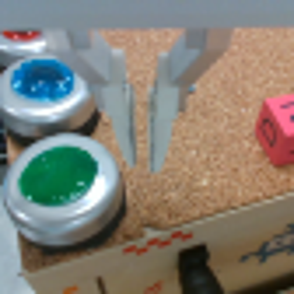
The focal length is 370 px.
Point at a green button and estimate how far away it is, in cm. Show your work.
Pixel: (61, 176)
Opposite edges: (22, 176), (92, 176)
Size in pixels = 92 - 22 = 70 px
Physical size ≈ 3.9 cm
Depth = focal length * physical size / size in pixels = 370 * 3.9 / 70 = 20.6 cm
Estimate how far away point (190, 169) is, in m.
0.256
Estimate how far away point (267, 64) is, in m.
0.322
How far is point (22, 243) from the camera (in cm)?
22.4
